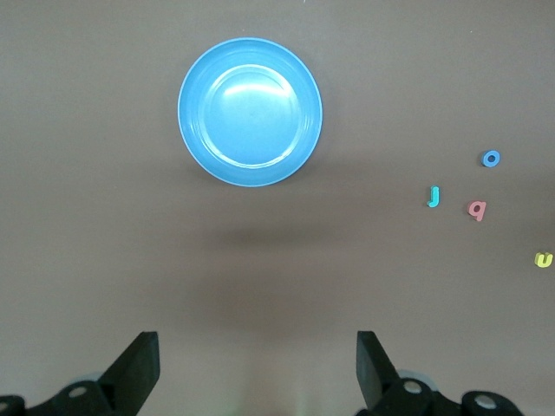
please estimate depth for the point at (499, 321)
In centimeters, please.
About 59.4 cm
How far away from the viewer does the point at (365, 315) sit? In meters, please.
About 0.586 m
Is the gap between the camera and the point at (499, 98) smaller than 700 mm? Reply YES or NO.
YES
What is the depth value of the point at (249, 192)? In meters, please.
About 0.518 m
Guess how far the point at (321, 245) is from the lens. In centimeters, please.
About 54.5 cm
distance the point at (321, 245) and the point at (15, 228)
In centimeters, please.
About 49.0 cm
